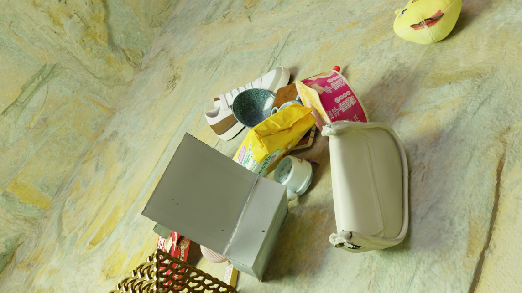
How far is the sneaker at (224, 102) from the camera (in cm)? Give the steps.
Edge pixels: (217, 135), (285, 67)
True span parallel to the image plane ≈ 28.6 cm
Span in pixels = sqrt((285 - 217)^2 + (135 - 67)^2) = 96 px
Focal length ≈ 420 px
Distance = focal length * true span / span in pixels = 420 * 28.6 / 96 = 125.1 cm
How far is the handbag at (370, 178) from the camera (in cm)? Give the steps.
Edge pixels: (362, 122), (371, 251)
True span parallel to the image plane ≈ 21.6 cm
Span in pixels = sqrt((371 - 362)^2 + (251 - 122)^2) = 129 px
Distance = focal length * true span / span in pixels = 420 * 21.6 / 129 = 70.3 cm
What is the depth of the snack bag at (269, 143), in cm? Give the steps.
Edge pixels: (303, 106), (246, 168)
True span parallel to the image plane ≈ 18.3 cm
Span in pixels = sqrt((303 - 246)^2 + (168 - 106)^2) = 84 px
Distance = focal length * true span / span in pixels = 420 * 18.3 / 84 = 91.5 cm
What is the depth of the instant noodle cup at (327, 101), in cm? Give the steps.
Edge pixels: (336, 65), (363, 122)
True span parallel to the image plane ≈ 13.0 cm
Span in pixels = sqrt((363 - 336)^2 + (122 - 65)^2) = 63 px
Distance = focal length * true span / span in pixels = 420 * 13.0 / 63 = 86.7 cm
